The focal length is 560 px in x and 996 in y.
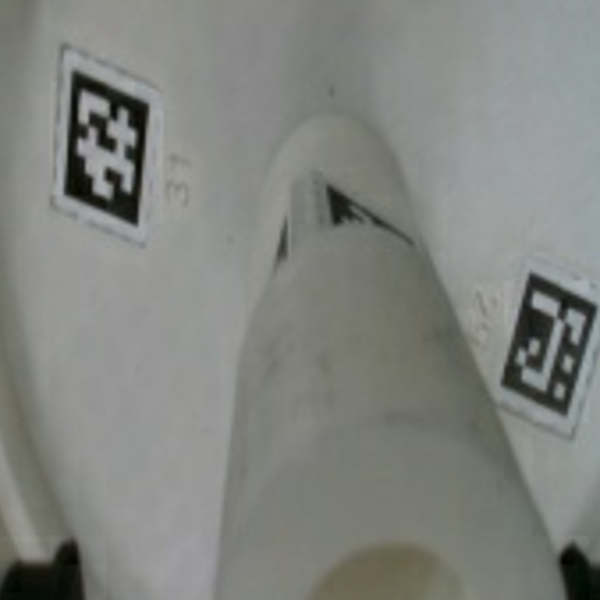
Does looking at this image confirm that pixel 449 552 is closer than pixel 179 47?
Yes

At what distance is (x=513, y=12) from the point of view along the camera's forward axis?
14.2cm

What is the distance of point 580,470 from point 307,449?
13.5 centimetres

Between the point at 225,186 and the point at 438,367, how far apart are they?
3.66 inches

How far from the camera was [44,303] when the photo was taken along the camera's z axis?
158 mm

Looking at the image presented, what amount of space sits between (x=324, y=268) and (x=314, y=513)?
3.0 centimetres

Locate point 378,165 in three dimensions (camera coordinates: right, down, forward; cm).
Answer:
(1.9, -1.9, 14.0)

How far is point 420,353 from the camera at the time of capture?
70 millimetres

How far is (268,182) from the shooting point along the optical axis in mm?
150

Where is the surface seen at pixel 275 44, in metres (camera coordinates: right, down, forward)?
(-0.006, -0.037, 0.144)

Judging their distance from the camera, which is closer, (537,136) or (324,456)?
(324,456)

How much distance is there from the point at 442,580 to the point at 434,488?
15 mm

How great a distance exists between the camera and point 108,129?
0.148m

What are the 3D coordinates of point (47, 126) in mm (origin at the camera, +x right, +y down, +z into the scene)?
(-67, -26, 148)

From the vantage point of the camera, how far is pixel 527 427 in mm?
166

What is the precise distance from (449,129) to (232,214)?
0.059 meters

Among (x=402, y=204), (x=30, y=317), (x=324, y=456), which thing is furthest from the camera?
(x=30, y=317)

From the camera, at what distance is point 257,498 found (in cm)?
6.2

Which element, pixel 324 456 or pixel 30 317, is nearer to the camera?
pixel 324 456

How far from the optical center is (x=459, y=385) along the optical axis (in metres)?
0.068

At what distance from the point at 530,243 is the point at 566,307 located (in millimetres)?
15

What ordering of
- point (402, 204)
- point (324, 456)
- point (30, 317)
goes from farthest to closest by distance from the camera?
point (30, 317) > point (402, 204) > point (324, 456)

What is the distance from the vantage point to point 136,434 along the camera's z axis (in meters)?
0.167
